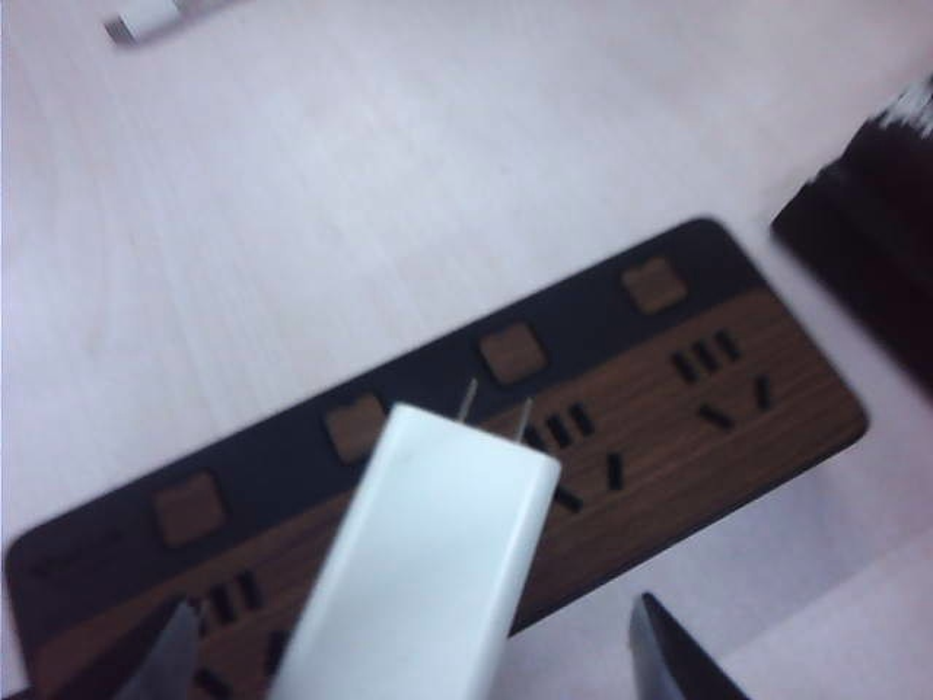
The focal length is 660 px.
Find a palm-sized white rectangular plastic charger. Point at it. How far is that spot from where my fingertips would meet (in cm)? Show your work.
Where the fingertips would meet: pixel (413, 606), depth ~ 9.6 cm
Palm-sized white rectangular plastic charger: pixel (406, 619), depth ~ 10.2 cm
Forward = object depth - fingertip depth = 10.2 - 9.6 = 0.6 cm
Right of the fingertips ~ -0.2 cm
Down from the fingertips ~ 0.4 cm
Straight-line distance = sqrt(forward**2 + right**2 + down**2) = sqrt(0.6**2 + (-0.2)**2 + 0.4**2) = 0.7 cm
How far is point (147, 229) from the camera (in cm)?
21.9
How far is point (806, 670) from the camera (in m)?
0.167
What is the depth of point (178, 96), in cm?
24.1
